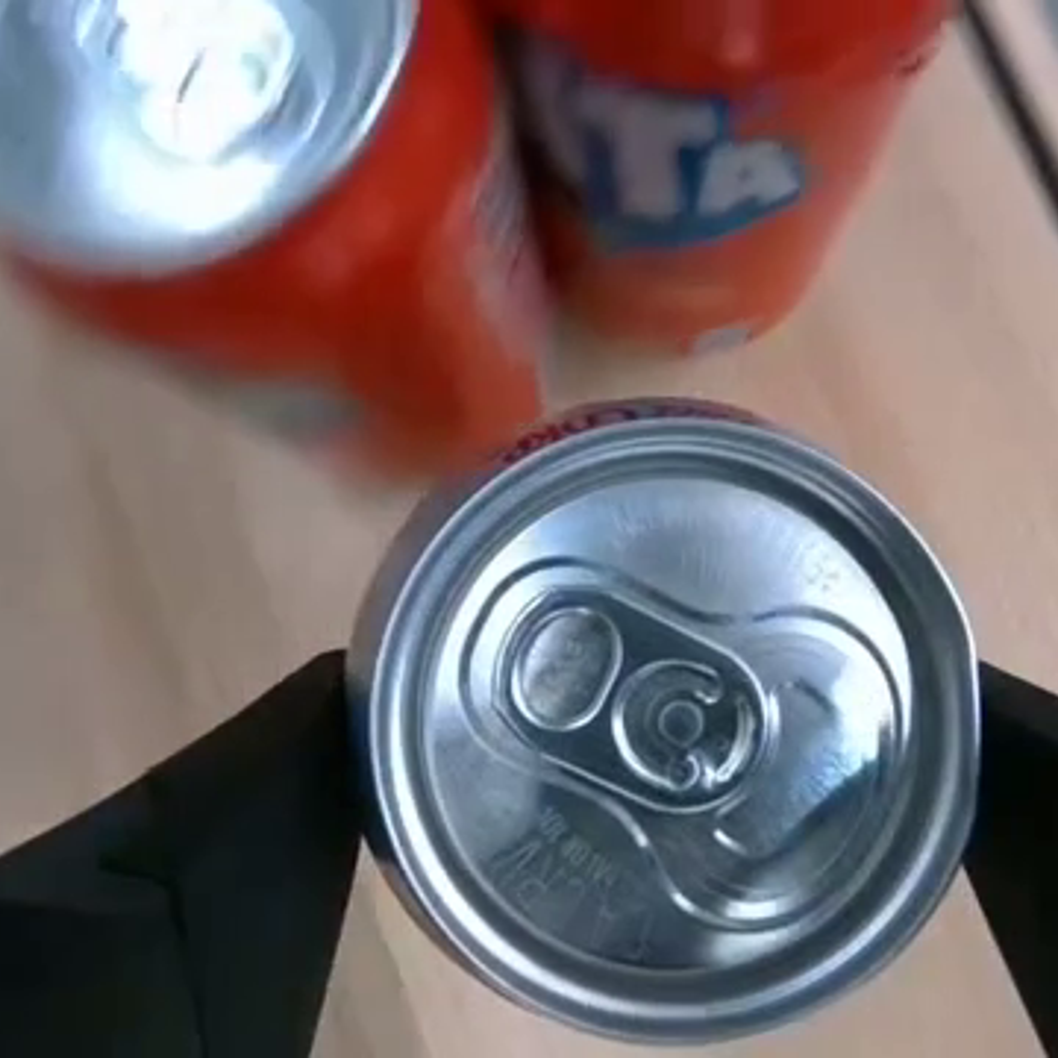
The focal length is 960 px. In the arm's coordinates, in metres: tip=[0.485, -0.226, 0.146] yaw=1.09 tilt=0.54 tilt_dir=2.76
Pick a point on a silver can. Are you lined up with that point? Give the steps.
Silver can: at (668, 692)
Where the gripper would land: (674, 691)
Error right in the picture ≈ -0.002 m
Error up in the picture ≈ -0.001 m
Picture right, in the arm's axes = (cos(yaw), sin(yaw)) = (cos(1.09), sin(1.09)) = (0.462, 0.887)
Picture up, in the arm's axes = (-sin(yaw), cos(yaw)) = (-0.887, 0.462)
Move = error right × picture right + error up × picture up = -0.002 × (0.462, 0.887) + (-0.001) × (-0.887, 0.462) = (0.000, -0.002) m
Target = tip + move = (0.485, -0.226) + (0.000, -0.002) = (0.485, -0.228) m
Length of the move = √(0.000² + (-0.002)²) = 0.002 m
Lined up (within 0.02 m)? 0.002 < 0.02, so yes
